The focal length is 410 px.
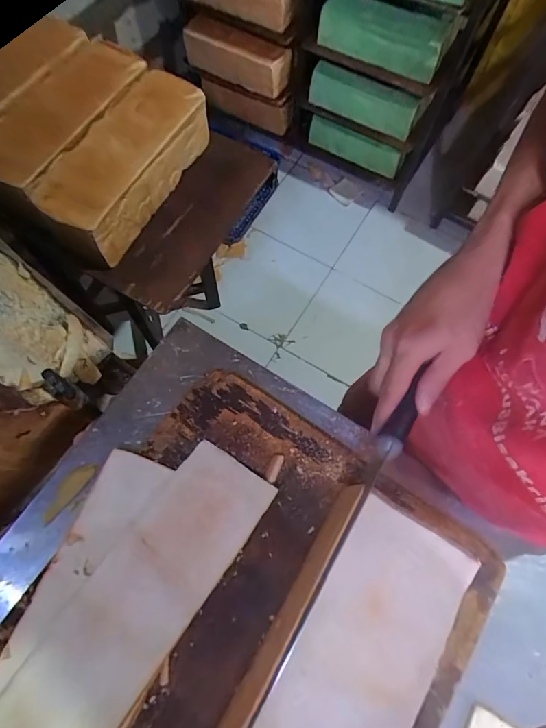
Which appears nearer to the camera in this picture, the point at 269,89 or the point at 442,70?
the point at 442,70

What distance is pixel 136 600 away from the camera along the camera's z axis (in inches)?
17.96

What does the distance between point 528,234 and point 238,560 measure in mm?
431

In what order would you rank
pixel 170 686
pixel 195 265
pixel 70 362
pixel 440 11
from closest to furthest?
pixel 170 686 < pixel 70 362 < pixel 195 265 < pixel 440 11

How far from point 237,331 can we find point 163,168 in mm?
755

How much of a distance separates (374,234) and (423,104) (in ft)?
1.712

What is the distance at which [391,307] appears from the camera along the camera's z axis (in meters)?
1.521

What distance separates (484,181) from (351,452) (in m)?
1.284

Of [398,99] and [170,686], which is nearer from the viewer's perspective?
[170,686]

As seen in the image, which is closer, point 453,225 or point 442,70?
point 442,70

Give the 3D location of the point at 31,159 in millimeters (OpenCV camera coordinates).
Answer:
(-542, -459, 911)

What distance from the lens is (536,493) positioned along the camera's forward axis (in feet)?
1.028

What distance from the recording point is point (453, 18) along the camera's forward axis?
120.3cm

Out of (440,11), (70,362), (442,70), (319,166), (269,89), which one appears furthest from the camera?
(319,166)

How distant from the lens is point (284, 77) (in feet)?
4.952

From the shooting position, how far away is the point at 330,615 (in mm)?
364

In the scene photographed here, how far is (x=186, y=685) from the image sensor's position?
0.432 meters

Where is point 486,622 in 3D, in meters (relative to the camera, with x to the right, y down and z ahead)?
(0.243, 0.294, 0.461)

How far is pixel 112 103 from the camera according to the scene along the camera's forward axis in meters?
0.793

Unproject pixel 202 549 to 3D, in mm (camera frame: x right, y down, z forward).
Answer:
(-83, 218, 476)

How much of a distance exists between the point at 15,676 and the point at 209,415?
1.108 feet

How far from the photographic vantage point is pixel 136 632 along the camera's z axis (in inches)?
17.64

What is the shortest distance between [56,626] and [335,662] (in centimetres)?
30.6
